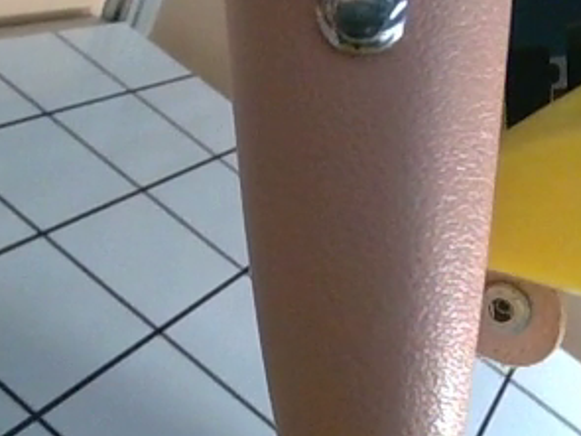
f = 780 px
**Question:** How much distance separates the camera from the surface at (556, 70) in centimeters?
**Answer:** 19.3 cm

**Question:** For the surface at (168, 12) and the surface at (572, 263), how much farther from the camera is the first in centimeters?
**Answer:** 71.5 cm

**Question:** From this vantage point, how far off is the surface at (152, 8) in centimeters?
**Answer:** 83.6 cm

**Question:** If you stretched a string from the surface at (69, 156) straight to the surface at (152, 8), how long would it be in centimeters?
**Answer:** 31.0 cm

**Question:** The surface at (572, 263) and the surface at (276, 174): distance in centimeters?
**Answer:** 7.2 cm

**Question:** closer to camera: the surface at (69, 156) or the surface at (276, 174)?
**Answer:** the surface at (276, 174)

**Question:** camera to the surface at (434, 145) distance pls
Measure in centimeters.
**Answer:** 5.9 cm

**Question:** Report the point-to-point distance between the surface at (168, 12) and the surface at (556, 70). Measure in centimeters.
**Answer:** 69.2 cm

